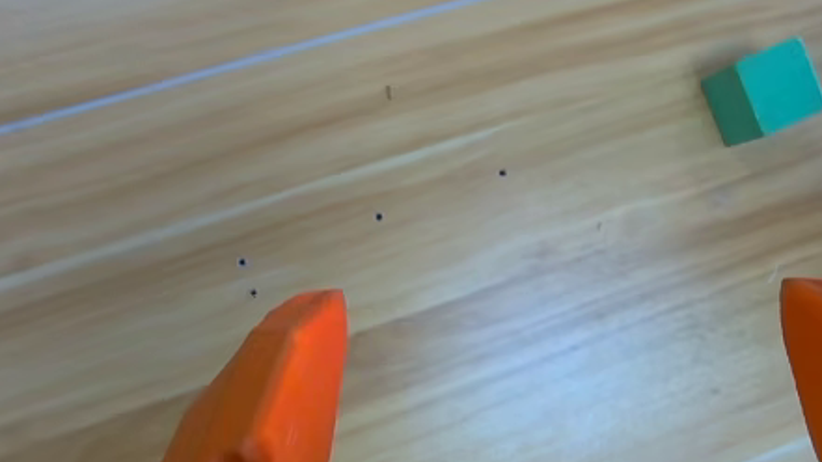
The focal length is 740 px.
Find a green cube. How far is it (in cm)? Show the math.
Location: (765, 94)
Edge pixels: (710, 113), (814, 73)
Size in pixels = √((814 - 710)² + (113 - 73)²) = 111 px
True size ≈ 5.5 cm
Distance = focal length × true size / size in pixels = 740 × 5.5 / 111 = 36.7 cm
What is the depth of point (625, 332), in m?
0.40
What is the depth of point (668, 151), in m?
0.40
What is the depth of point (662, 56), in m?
0.40
